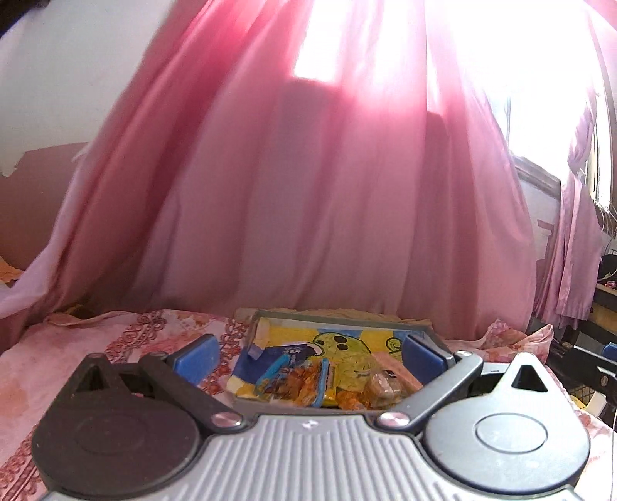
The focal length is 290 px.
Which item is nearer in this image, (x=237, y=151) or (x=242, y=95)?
(x=242, y=95)

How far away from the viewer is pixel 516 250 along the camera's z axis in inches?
18.26

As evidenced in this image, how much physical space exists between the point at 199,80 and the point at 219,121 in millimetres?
118

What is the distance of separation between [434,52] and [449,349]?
661mm

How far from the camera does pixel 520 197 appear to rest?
17.81 inches

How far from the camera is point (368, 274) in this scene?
2.068ft

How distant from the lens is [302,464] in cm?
4.7

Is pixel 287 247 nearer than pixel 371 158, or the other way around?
pixel 371 158

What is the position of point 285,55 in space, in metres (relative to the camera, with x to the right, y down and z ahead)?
(-0.054, -0.439, 0.471)

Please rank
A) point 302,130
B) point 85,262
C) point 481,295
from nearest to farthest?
point 85,262 < point 481,295 < point 302,130

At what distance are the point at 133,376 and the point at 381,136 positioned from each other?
22.72 inches

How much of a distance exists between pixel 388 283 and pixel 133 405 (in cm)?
61.9

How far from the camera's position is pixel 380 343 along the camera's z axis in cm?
52.0

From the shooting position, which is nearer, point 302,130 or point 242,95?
point 242,95

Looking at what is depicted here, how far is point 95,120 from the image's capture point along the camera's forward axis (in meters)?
0.545

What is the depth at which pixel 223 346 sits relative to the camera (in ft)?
1.438

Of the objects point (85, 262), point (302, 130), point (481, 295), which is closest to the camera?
point (85, 262)

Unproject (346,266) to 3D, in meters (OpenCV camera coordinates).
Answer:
(0.078, -0.002, 0.626)

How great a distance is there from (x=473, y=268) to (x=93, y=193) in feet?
2.366

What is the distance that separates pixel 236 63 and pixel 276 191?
280 mm

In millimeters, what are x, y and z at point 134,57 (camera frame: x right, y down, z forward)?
(-487, -581, 512)

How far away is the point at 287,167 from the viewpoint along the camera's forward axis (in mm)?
577

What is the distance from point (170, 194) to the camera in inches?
18.09
